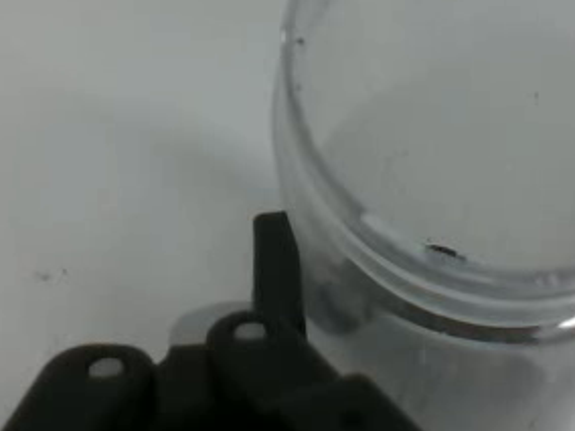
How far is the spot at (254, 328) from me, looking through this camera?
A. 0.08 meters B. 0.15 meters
B.
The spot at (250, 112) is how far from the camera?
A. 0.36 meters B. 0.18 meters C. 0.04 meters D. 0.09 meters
A.
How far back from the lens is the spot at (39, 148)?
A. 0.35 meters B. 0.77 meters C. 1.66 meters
A.
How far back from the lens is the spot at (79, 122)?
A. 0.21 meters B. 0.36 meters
B.
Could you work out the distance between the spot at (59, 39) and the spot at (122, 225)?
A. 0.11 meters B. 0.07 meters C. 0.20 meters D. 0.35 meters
B.
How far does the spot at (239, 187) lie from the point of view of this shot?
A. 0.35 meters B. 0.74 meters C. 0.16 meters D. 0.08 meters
A.
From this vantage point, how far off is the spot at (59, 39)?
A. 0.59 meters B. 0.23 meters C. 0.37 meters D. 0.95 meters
C.
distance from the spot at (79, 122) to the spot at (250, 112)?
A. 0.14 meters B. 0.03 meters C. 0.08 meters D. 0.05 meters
D.
